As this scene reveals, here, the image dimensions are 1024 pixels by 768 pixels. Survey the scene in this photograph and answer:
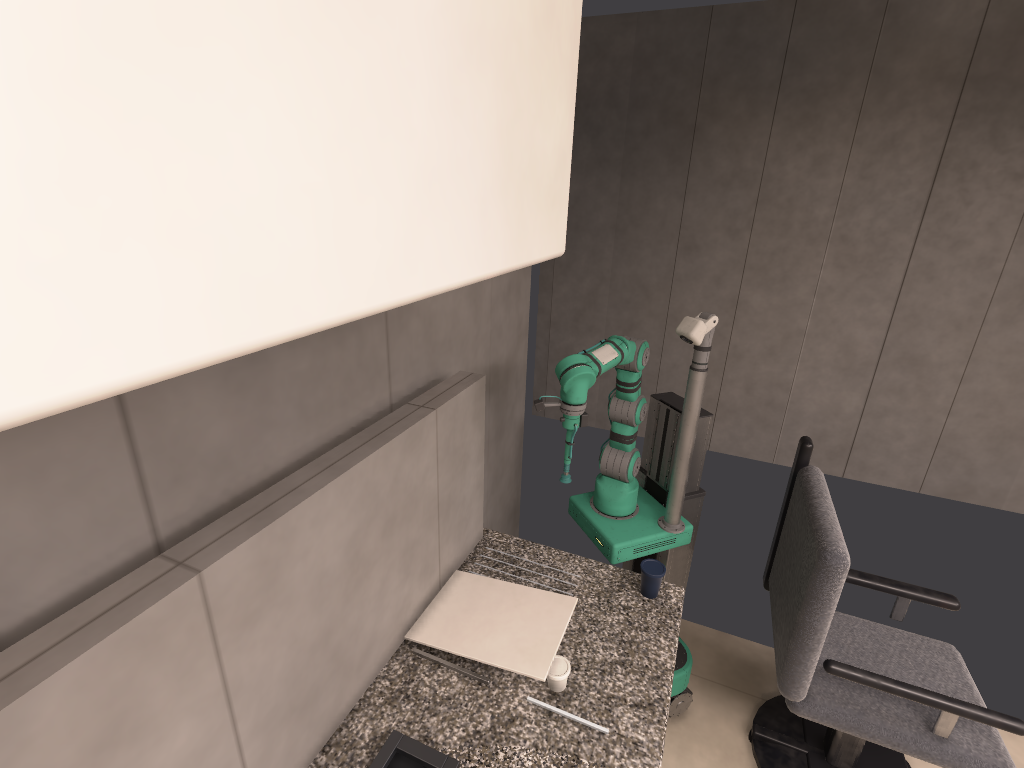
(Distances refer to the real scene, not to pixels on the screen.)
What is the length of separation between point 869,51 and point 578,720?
12.723 feet

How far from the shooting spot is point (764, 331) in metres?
3.71

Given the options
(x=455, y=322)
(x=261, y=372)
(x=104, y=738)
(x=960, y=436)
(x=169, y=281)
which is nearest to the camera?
(x=169, y=281)

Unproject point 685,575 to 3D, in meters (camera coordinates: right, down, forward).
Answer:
(0.655, 0.723, 1.899)

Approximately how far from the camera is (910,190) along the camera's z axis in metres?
3.13

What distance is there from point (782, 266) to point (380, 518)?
3.48 meters

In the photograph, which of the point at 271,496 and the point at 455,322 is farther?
the point at 455,322

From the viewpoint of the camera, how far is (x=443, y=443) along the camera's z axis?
1249 millimetres

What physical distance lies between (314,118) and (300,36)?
3.5 cm

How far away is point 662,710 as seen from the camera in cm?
108.6

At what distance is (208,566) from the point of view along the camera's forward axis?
26.56 inches

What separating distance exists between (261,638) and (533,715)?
0.60 metres

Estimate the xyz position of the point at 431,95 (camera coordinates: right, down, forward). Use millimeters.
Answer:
(-57, -203, 353)

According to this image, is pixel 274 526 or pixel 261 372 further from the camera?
pixel 261 372

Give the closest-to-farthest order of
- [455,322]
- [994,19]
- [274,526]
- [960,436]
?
[274,526] → [455,322] → [994,19] → [960,436]

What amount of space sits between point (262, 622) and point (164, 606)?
7.47 inches

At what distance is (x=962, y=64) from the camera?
113.02 inches

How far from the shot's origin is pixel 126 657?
590 mm

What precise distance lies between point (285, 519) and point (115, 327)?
0.68 metres

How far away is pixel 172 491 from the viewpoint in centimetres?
77.9

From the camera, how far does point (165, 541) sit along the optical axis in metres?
0.78

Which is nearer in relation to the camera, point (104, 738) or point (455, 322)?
point (104, 738)

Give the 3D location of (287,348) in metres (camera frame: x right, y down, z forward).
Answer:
(-0.421, -0.067, 0.943)
